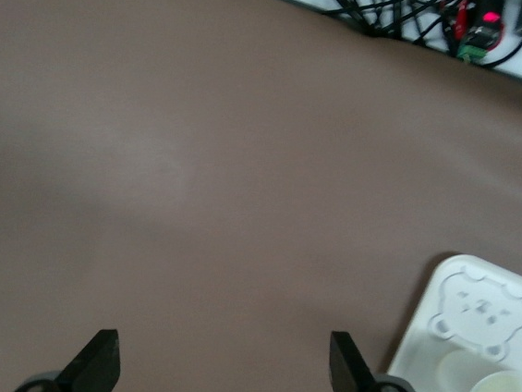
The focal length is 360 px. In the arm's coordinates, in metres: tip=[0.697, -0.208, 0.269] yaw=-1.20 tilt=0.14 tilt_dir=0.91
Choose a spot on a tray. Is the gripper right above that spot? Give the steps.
Tray: pixel (466, 308)
Spot straight below the gripper: (255, 273)
Error right in the image ≈ 0.241 m
Error up in the image ≈ -0.041 m
Image right, in the arm's axes = (cos(yaw), sin(yaw)) = (cos(-1.20), sin(-1.20)) = (0.362, -0.932)
Image up, in the arm's axes = (-sin(yaw), cos(yaw)) = (0.932, 0.362)
Move = error right × image right + error up × image up = 0.241 × (0.362, -0.932) + (-0.041) × (0.932, 0.362) = (0.049, -0.239) m
Target = tip + move = (0.697, -0.208) + (0.049, -0.239) = (0.746, -0.447) m
Distance to move = √(0.049² + (-0.239)²) = 0.244 m
Lined up (within 0.02 m)? 0.244 ≥ 0.02, so no
